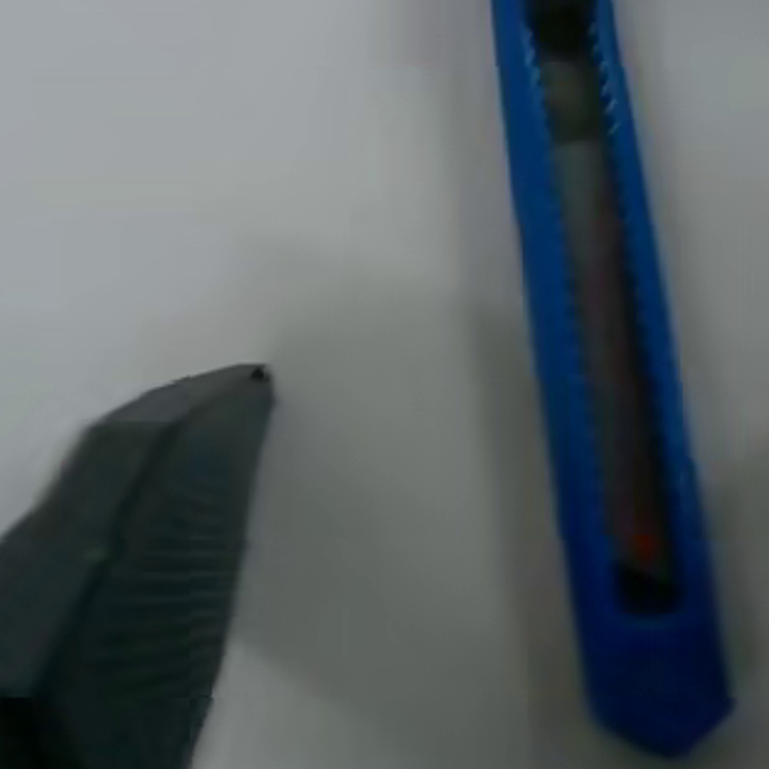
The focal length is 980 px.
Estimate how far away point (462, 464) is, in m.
0.102
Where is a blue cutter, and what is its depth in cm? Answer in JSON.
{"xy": [622, 575], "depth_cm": 9.1}
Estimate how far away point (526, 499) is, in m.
0.101
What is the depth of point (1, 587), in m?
0.061
